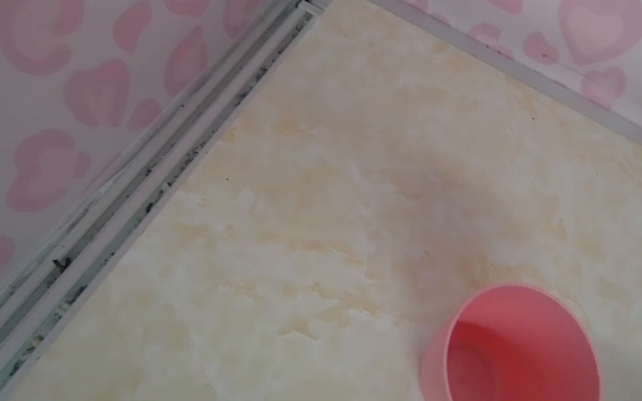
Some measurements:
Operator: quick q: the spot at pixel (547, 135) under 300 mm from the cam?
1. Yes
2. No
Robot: 2
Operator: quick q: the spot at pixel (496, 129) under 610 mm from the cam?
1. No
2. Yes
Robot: 2
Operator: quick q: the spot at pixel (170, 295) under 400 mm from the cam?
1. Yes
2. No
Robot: 1
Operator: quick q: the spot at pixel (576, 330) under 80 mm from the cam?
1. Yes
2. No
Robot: 2
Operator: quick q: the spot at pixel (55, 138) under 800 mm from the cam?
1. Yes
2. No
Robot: 1
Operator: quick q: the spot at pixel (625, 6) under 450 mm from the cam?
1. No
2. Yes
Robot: 2
